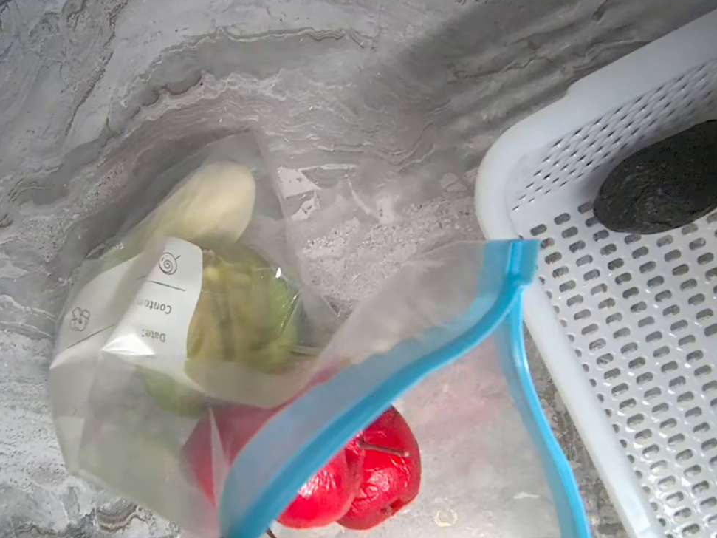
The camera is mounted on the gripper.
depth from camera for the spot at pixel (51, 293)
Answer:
Approximately 32.4 centimeters.
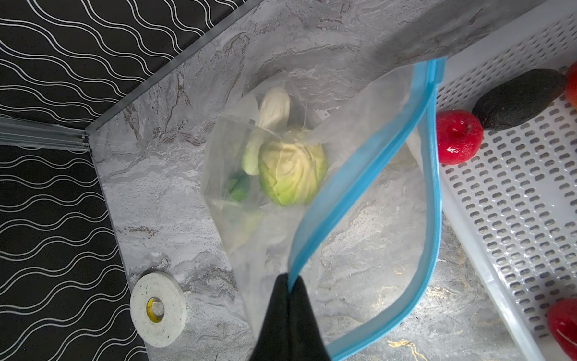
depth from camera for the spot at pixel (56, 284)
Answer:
Approximately 41.0 centimeters.
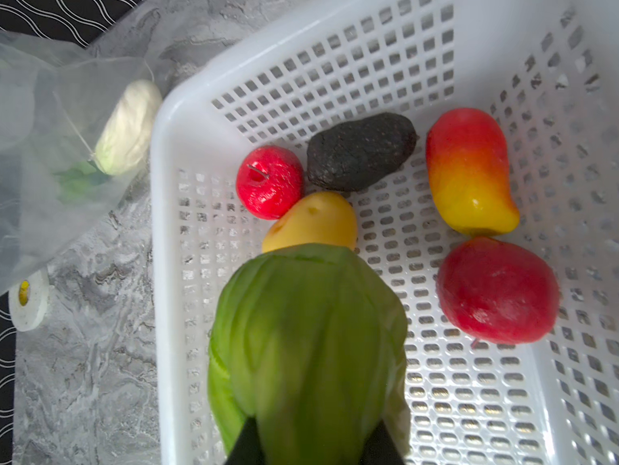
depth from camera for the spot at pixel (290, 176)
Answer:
Approximately 21.7 centimeters.
